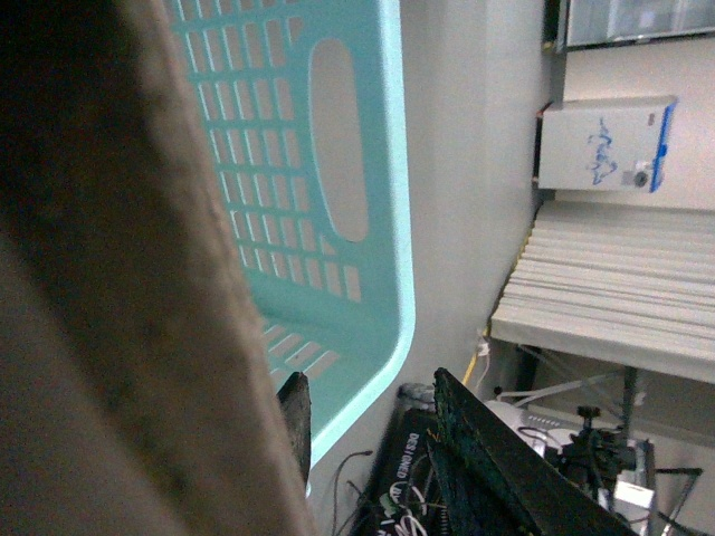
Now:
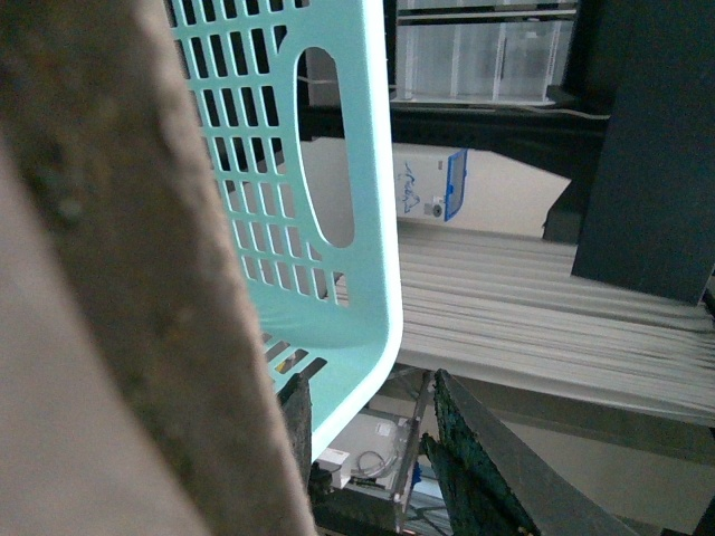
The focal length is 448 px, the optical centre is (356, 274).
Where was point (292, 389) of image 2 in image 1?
on the gripper
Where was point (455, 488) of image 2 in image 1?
on the gripper
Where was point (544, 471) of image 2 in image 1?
on the gripper
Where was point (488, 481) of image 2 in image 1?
on the gripper
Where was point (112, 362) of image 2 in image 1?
on the gripper
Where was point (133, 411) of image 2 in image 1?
on the gripper
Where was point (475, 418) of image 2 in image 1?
on the gripper
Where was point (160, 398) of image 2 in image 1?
on the gripper
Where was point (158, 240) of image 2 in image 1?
on the gripper
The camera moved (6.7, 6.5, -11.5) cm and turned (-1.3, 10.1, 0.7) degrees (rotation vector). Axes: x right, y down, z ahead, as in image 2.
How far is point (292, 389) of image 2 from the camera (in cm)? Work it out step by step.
Match in image 1: it moves with the camera, so can't triangulate
Depth by eye ≈ 8.2 cm
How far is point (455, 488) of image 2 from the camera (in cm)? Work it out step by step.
Match in image 1: it moves with the camera, so can't triangulate
Depth by eye ≈ 8.2 cm
